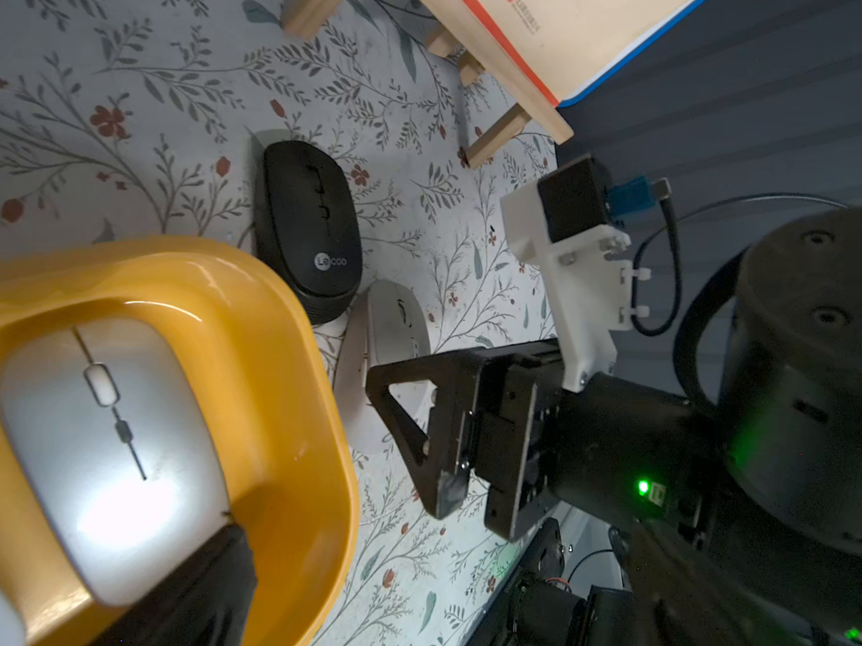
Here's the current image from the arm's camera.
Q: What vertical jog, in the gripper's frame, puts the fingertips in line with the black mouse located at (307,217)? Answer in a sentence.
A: That's 33 millimetres up, gripper frame.
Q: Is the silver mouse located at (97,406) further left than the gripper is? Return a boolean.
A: true
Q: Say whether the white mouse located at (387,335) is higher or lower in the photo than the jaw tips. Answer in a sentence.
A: In the photo, the white mouse located at (387,335) appears higher than the jaw tips.
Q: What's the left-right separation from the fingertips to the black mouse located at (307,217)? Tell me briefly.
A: Should be 69 millimetres to the left.
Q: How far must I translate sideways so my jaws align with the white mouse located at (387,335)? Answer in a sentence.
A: I'd say 30 millimetres to the left.
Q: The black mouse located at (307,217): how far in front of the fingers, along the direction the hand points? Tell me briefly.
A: 154 millimetres ahead.
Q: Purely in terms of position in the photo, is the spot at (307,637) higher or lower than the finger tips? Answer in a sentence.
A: In the photo, the spot at (307,637) appears lower than the finger tips.
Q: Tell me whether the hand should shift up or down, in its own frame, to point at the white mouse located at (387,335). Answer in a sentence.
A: The gripper should go down.
